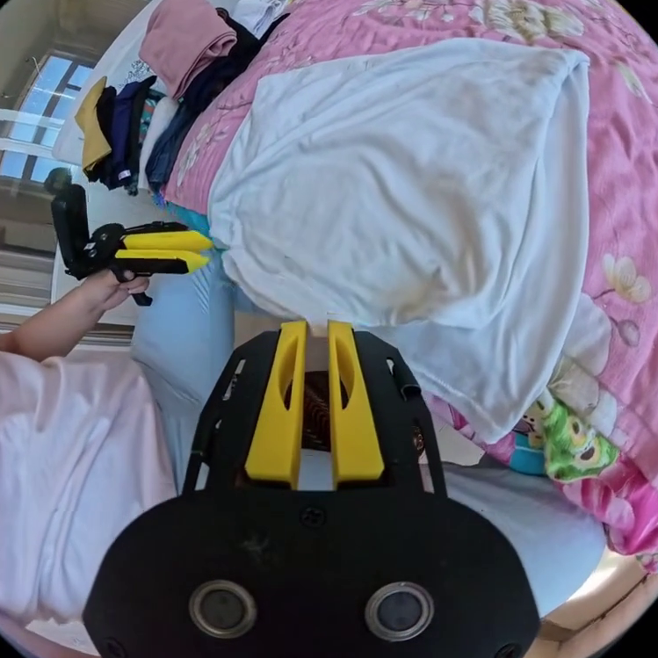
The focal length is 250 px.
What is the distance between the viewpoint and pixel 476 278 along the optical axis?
5.21 inches

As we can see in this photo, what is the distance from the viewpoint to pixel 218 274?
0.442m

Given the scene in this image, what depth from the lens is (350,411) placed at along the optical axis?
7.5cm

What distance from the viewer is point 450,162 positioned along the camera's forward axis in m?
0.140

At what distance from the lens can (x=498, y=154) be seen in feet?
0.382

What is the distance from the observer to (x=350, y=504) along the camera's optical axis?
47 mm

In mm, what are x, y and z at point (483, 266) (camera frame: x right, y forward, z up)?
(92, 128, 36)

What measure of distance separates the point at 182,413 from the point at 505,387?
1.132 feet

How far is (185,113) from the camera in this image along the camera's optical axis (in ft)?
1.476

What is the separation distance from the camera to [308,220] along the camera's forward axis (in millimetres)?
219

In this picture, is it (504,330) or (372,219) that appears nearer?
(504,330)

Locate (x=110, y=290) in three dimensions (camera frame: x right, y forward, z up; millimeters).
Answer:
(-271, 229, 47)

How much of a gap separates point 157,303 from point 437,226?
1.370 ft

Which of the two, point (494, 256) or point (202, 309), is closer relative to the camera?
point (494, 256)

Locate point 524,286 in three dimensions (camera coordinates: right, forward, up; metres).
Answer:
(0.116, 0.119, 0.024)

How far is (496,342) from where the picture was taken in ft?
0.440

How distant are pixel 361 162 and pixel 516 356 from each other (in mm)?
190

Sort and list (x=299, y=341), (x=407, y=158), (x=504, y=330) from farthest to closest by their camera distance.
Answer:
(x=407, y=158), (x=504, y=330), (x=299, y=341)

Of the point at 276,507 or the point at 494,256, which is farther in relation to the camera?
the point at 494,256

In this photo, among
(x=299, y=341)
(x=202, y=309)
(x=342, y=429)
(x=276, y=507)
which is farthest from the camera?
(x=202, y=309)

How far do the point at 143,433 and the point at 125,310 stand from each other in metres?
1.377

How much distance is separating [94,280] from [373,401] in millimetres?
340

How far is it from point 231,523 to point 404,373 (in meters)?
0.071
